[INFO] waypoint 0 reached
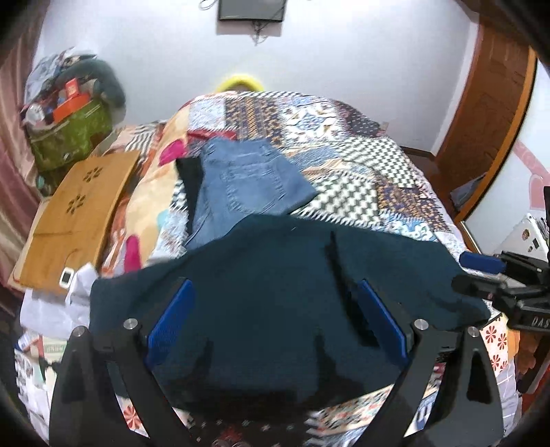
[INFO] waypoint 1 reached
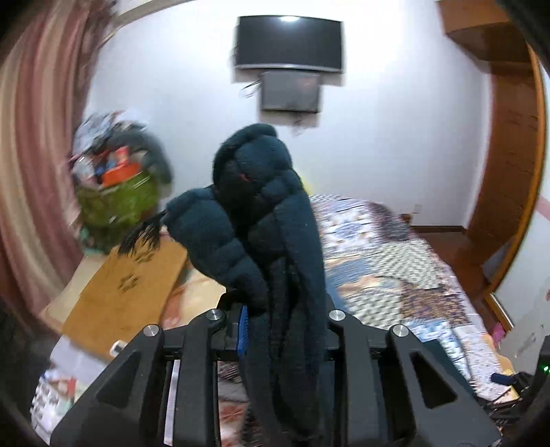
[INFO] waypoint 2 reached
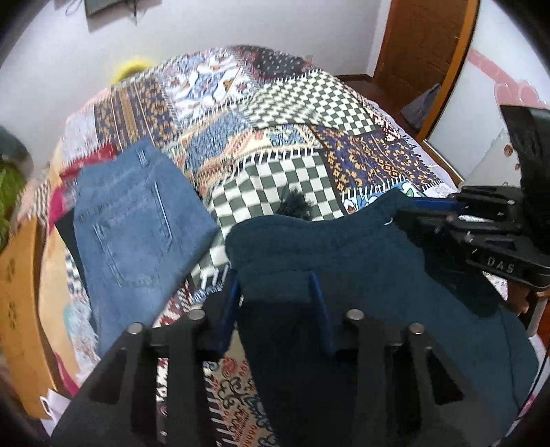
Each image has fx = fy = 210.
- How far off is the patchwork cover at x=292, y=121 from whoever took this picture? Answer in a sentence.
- The depth is 28.0 cm.
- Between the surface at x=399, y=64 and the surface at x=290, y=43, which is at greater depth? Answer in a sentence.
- The surface at x=399, y=64 is farther.
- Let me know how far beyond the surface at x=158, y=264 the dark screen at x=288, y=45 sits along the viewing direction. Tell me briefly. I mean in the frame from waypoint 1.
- Close to 39.4 cm.
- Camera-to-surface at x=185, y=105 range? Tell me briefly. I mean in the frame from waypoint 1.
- 126.0 cm from the camera.
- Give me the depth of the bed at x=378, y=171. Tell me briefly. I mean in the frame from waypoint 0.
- 47.0 cm from the camera.
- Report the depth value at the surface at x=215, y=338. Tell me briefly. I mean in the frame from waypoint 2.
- Estimated at 6.7 cm.
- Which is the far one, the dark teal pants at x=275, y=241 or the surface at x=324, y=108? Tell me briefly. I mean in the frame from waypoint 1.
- Farther: the surface at x=324, y=108
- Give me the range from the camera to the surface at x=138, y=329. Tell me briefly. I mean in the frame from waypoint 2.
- 6.3 cm from the camera.
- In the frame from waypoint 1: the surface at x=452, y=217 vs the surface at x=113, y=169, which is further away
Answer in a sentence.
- The farther one is the surface at x=452, y=217.
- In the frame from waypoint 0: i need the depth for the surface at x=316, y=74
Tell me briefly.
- 123.0 cm from the camera.
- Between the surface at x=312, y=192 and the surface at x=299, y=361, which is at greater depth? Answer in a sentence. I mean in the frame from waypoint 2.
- It would be the surface at x=312, y=192.
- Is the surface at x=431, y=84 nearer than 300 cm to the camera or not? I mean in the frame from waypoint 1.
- Yes.
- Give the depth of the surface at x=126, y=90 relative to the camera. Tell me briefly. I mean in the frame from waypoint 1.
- Looks like 114.2 cm.
